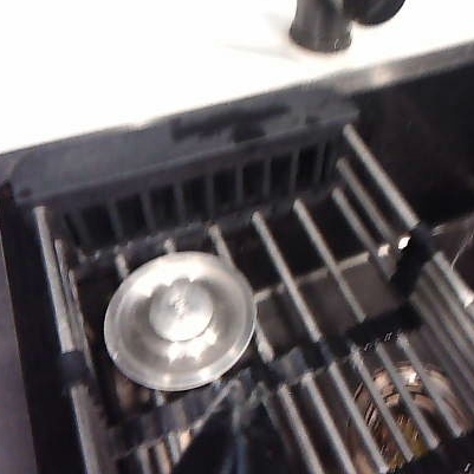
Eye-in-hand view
1. So how far away from us is the round shiny metal disc at pixel (179,319) in this picture? Reply in plain English.
I'd say 30.6 cm.
2. So is the round shiny metal disc at pixel (179,319) left of the fingers, or right of them? Reply in plain English.
Hmm, left.
